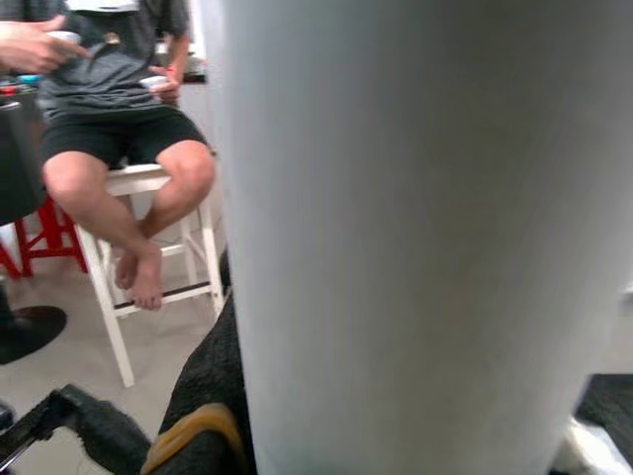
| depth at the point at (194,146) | 98 centimetres |
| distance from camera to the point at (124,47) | 104 centimetres |
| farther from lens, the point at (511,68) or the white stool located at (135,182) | the white stool located at (135,182) |
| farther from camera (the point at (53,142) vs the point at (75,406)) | the point at (53,142) |
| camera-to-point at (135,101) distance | 103 centimetres |
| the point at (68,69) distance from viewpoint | 99 centimetres |
